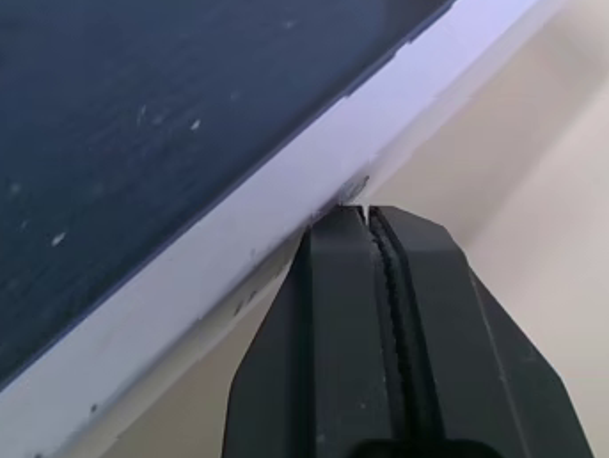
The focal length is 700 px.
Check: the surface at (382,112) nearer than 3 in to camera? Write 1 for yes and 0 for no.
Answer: 0
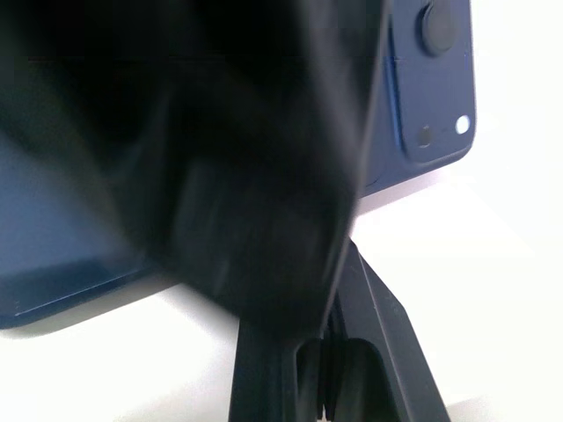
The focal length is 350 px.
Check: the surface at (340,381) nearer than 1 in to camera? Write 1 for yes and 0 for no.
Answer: 0
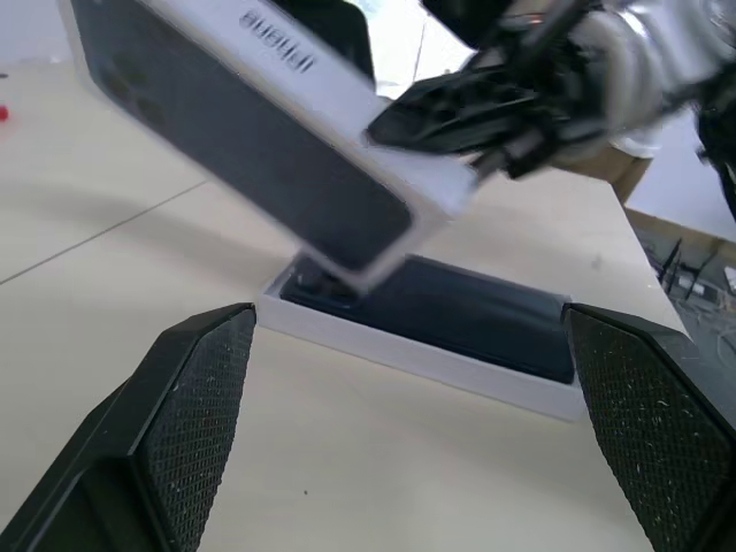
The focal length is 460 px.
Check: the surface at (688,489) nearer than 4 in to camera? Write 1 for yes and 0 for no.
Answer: 1
